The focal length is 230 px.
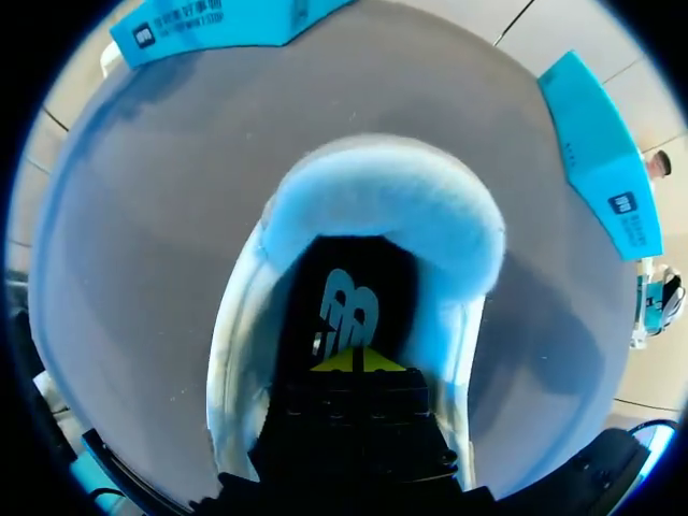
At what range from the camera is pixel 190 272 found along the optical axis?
126 mm

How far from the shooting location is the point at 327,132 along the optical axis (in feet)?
0.49

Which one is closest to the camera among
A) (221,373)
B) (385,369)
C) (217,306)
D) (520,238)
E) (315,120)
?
(221,373)

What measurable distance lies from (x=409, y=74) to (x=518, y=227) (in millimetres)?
192

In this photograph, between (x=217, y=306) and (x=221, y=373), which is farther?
(x=217, y=306)

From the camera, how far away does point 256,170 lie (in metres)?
0.14

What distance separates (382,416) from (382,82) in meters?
0.25

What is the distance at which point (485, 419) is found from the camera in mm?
151

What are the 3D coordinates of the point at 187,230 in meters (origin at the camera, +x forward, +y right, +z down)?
(0.127, -0.124, -0.024)

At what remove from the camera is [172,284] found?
12.2 centimetres

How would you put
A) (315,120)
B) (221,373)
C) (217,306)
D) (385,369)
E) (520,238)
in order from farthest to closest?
(520,238), (315,120), (217,306), (385,369), (221,373)

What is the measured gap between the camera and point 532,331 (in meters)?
0.17

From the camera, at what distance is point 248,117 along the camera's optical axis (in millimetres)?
141

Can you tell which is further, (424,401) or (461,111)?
(461,111)

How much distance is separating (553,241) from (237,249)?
0.30 meters

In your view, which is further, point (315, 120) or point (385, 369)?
point (315, 120)

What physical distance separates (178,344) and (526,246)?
0.999 ft

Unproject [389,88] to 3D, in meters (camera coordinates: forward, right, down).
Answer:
(0.165, 0.029, -0.166)

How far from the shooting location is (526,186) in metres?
0.18

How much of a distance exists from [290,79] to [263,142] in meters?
0.08

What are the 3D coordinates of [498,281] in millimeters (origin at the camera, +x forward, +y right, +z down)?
(162, 115, 14)

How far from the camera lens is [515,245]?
0.17 metres
